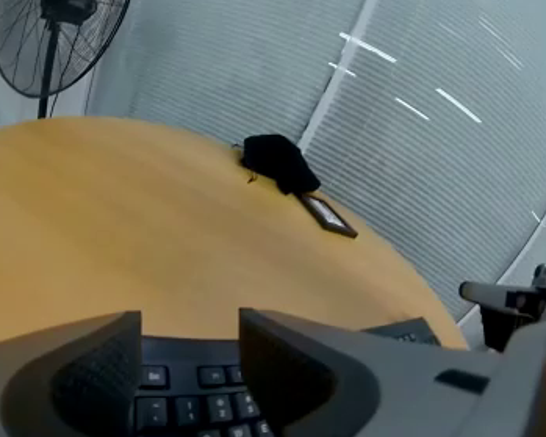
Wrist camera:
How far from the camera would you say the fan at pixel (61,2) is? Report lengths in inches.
About 14.8 in from the camera.
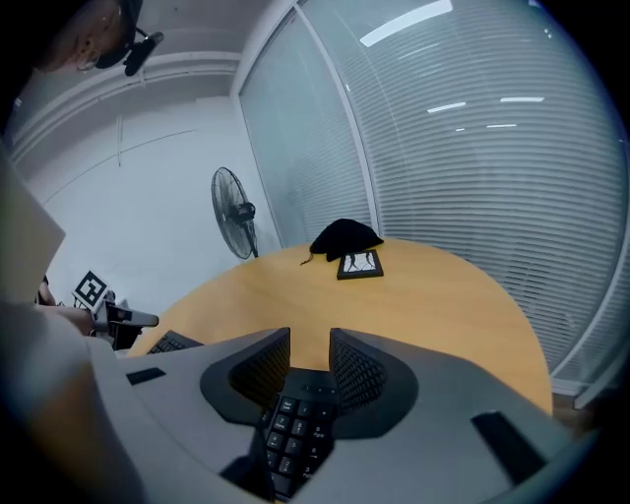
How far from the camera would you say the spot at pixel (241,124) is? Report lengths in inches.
About 44.0 in from the camera.
